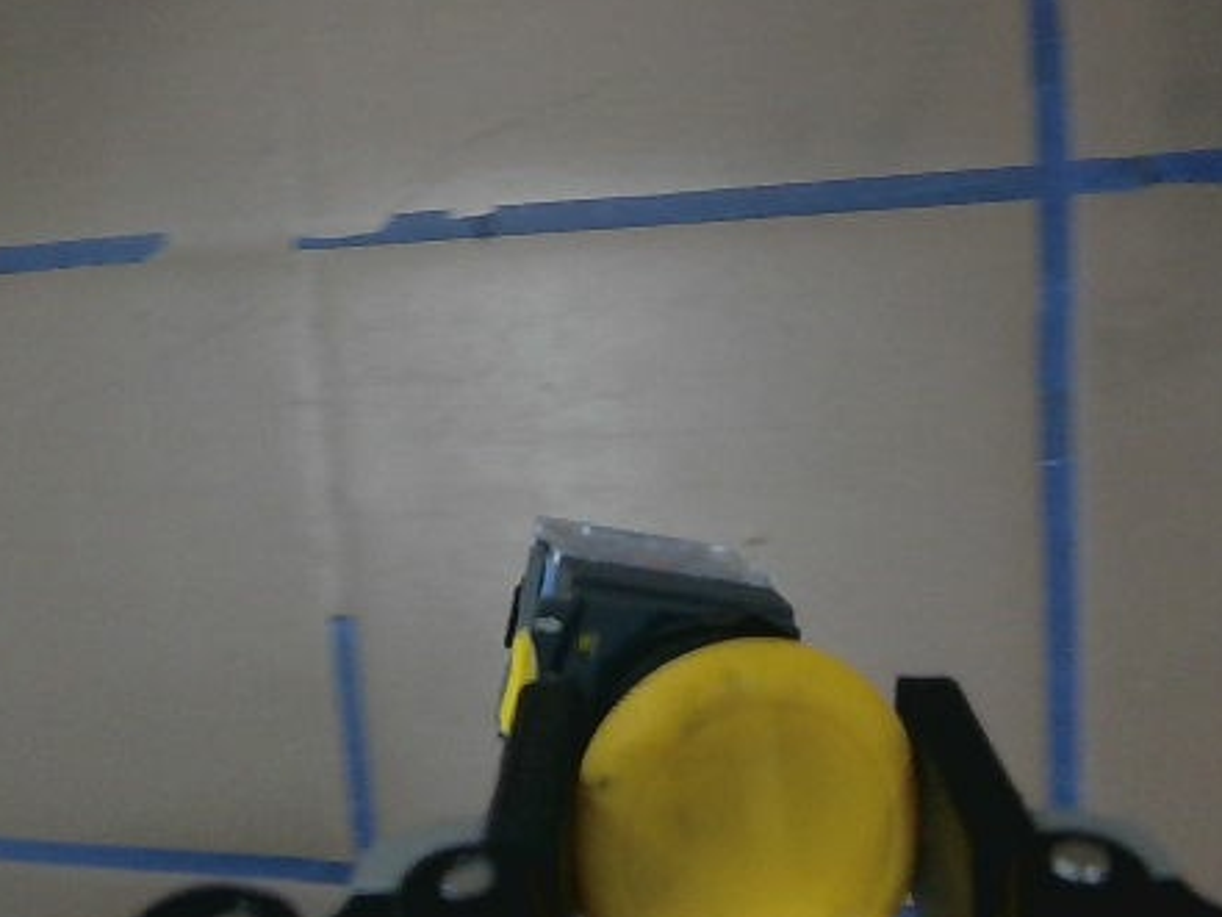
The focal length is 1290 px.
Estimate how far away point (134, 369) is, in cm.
47.5
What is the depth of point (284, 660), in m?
0.48
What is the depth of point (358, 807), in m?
0.48
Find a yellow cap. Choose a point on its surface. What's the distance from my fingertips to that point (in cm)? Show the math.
Where the fingertips would meet: pixel (734, 757), depth ≈ 16.0 cm
Yellow cap: pixel (749, 804), depth ≈ 13.5 cm
Ahead = object depth - fingertip depth = 13.5 - 16.0 = -2.5 cm
Right of the fingertips ≈ 0.0 cm
Down from the fingertips ≈ -0.4 cm
Straight-line distance = sqrt(ahead^2 + right^2 + down^2) = sqrt((-2.5)^2 + 0.0^2 + (-0.4)^2) = 2.5 cm
